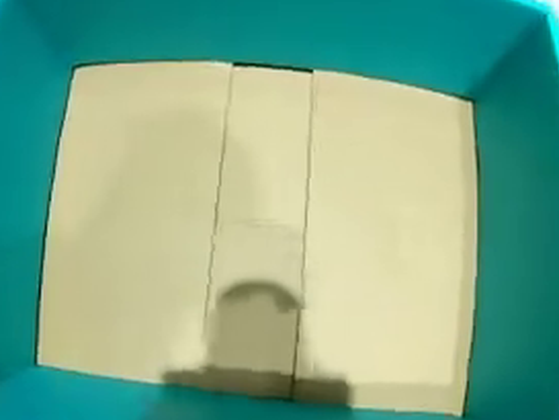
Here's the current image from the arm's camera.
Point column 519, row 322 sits 9.9in from the camera.
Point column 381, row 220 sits 13.1in from the camera.
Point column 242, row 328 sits 12.3in from the camera.
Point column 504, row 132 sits 11.7in from the camera.
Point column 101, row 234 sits 12.8in from the camera.
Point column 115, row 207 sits 12.9in from the camera.
